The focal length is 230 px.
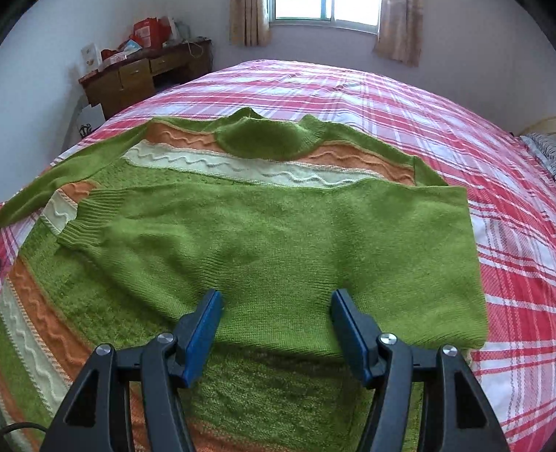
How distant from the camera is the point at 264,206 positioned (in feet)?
0.512

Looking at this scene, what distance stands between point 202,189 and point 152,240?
0.059m

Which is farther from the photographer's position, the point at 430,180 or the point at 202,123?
the point at 202,123

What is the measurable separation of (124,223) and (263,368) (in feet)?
0.451

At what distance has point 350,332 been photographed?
81 mm

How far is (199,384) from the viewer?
0.080 m

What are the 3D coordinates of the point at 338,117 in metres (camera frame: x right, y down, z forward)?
(0.091, -0.165, 0.303)

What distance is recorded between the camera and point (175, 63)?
1.362m

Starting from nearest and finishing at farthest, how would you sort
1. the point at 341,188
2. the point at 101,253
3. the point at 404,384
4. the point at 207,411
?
the point at 404,384, the point at 207,411, the point at 101,253, the point at 341,188

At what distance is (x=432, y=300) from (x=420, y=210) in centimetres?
8.0

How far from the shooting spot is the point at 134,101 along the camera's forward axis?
1168 mm

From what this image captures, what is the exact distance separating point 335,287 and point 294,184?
9.6 cm

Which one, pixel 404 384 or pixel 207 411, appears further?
pixel 207 411

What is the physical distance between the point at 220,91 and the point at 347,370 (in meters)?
0.538

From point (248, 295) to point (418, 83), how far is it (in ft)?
6.814

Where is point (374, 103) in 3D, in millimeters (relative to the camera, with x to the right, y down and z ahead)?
(205, -263, 396)

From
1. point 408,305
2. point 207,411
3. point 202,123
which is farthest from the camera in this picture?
point 202,123

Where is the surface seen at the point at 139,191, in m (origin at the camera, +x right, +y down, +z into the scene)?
(-0.122, -0.032, 0.170)

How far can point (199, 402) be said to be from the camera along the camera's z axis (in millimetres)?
74

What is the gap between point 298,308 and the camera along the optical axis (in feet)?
0.342

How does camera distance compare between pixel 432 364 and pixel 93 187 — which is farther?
pixel 93 187

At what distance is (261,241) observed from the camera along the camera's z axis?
0.131 m

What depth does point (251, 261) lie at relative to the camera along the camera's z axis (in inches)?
4.72
